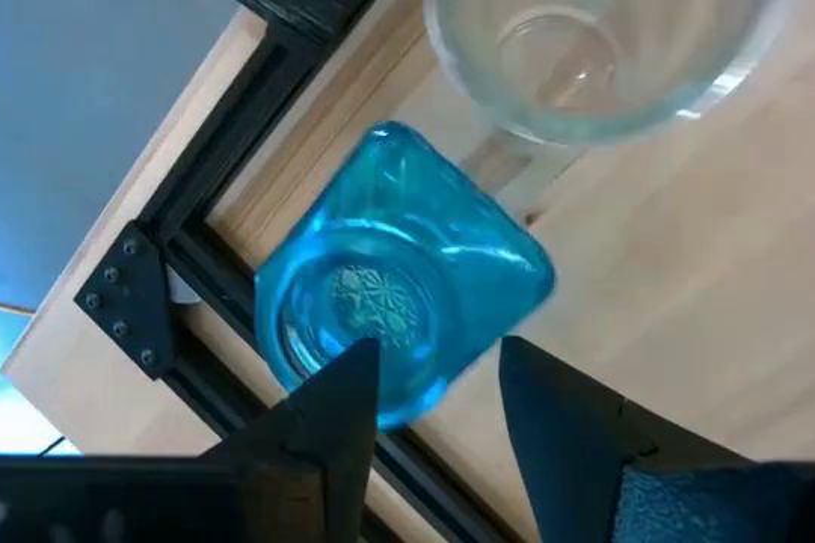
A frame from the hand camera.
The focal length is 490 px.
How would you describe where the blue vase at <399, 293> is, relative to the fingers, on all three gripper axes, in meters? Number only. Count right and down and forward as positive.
-0.011, -0.009, 0.019
